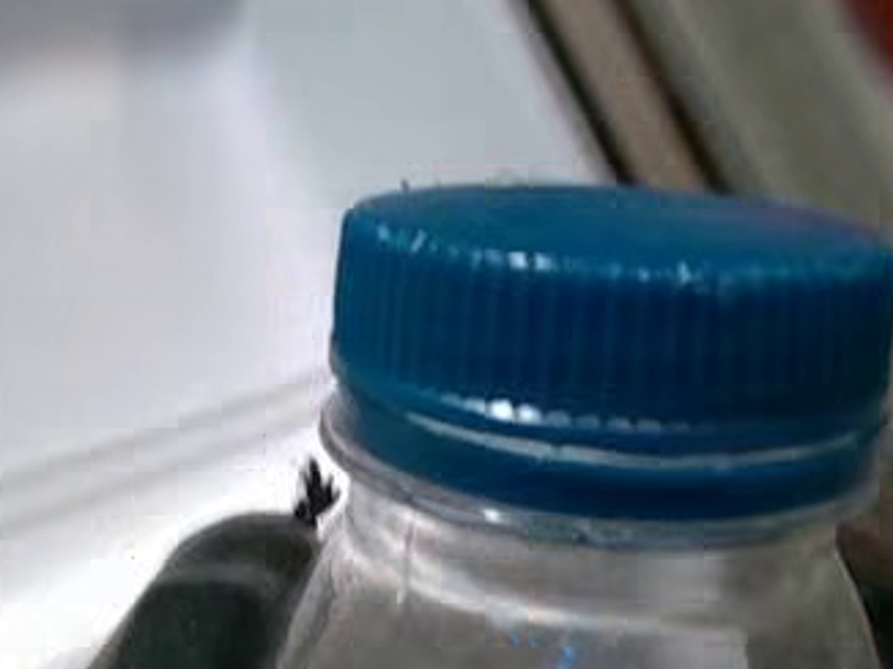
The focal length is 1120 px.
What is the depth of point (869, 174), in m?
0.907
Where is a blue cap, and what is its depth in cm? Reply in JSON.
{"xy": [609, 352], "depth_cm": 5.7}
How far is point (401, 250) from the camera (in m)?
0.062
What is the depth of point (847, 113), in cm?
90.5
